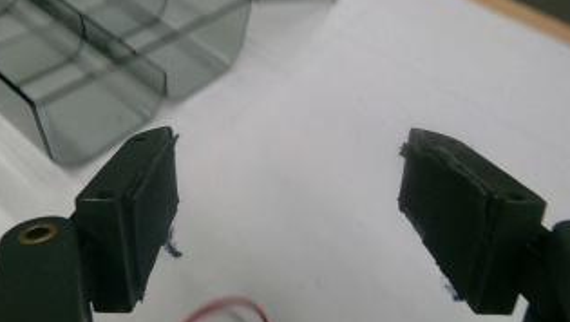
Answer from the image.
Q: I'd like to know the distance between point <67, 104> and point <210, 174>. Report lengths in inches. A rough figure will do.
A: ~3 inches
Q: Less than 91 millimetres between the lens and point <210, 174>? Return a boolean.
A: false
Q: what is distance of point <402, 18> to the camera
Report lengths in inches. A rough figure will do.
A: ~12 inches
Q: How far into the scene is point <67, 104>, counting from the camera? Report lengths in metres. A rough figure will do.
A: ~0.14 metres
